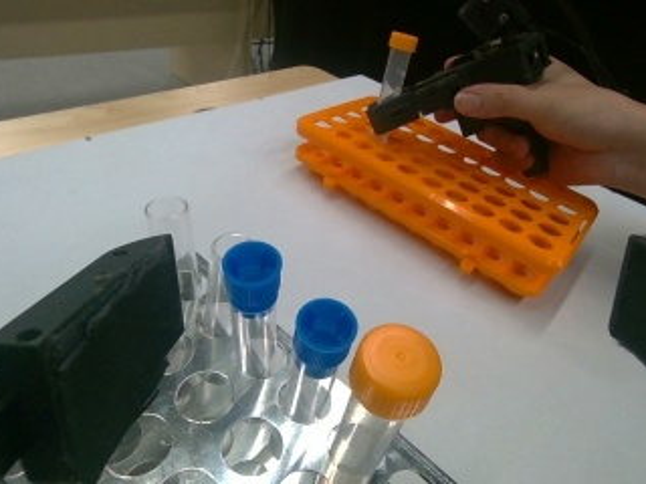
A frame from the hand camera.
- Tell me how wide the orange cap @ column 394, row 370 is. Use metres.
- 0.020 metres
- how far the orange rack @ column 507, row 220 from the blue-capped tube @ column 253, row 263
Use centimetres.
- 24.0 centimetres
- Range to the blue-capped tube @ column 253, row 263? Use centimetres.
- 12.6 centimetres
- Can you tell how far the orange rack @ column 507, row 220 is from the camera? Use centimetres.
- 31.7 centimetres
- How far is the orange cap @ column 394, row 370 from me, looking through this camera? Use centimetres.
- 10.2 centimetres
